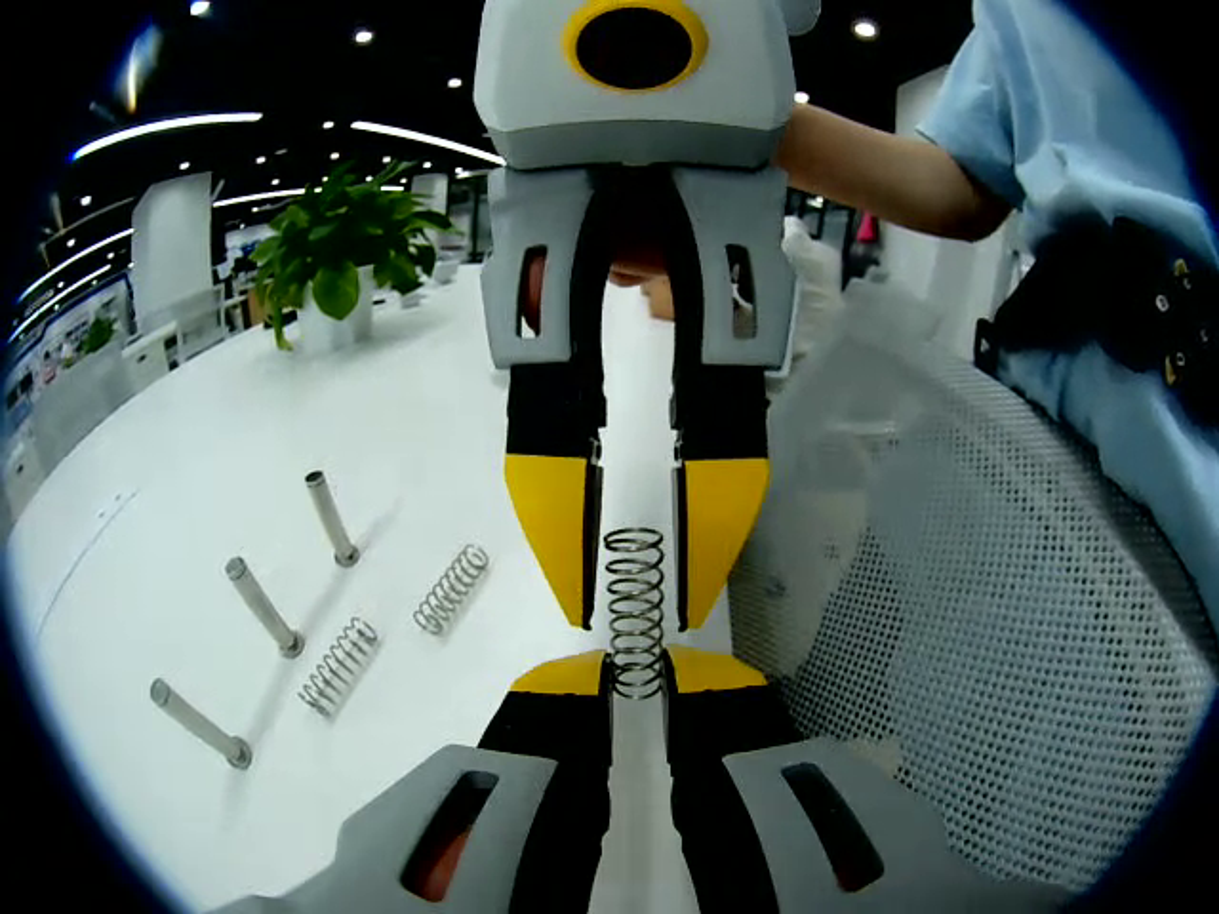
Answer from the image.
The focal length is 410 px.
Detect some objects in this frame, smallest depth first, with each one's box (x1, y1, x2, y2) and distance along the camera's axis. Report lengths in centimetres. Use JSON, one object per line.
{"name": "metal pin", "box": [305, 470, 360, 567], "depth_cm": 18.9}
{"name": "green potted plant", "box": [253, 164, 453, 350], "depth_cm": 39.1}

